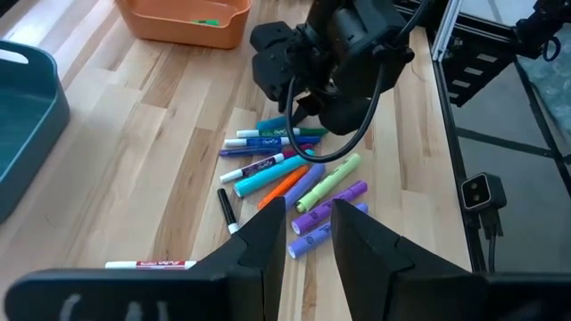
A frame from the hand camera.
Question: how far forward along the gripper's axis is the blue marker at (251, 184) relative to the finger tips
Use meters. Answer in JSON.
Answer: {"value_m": 0.24}

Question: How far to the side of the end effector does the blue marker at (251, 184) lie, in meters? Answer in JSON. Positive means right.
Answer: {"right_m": -0.06}

